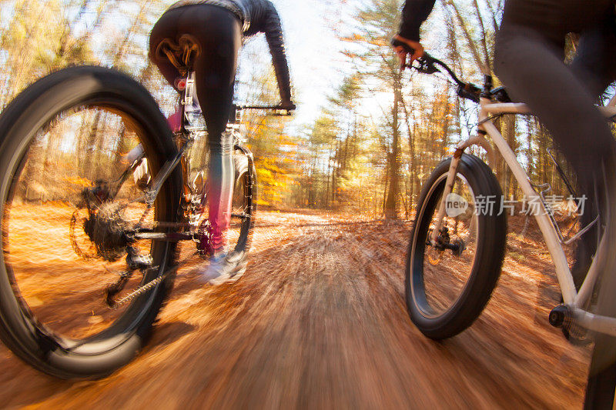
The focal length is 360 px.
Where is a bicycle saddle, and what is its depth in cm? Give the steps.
Position in the image: (179, 51)
Edge pixels: (156, 50), (200, 53)
Size in the image = √((200 - 156)² + (53 - 50)²) = 44 px
Physical size ≈ 16.7 cm
Depth = focal length · physical size / size in the image = 360 · 16.7 / 44 = 136.6 cm
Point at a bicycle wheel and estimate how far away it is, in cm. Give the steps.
Position in the image: (456, 249)
Edge pixels: (437, 338), (474, 157)
Size in the image = √((474 - 437)² + (338 - 157)²) = 185 px
Physical size ≈ 65.6 cm
Depth = focal length · physical size / size in the image = 360 · 65.6 / 185 = 127.7 cm
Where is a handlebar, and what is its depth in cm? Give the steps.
Position in the image: (462, 86)
Edge pixels: (391, 43), (510, 101)
Size in the image = √((510 - 391)² + (101 - 43)²) = 132 px
Physical size ≈ 49.8 cm
Depth = focal length · physical size / size in the image = 360 · 49.8 / 132 = 135.8 cm
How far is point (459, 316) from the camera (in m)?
1.089
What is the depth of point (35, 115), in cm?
77.6
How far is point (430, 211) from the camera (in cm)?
153.5
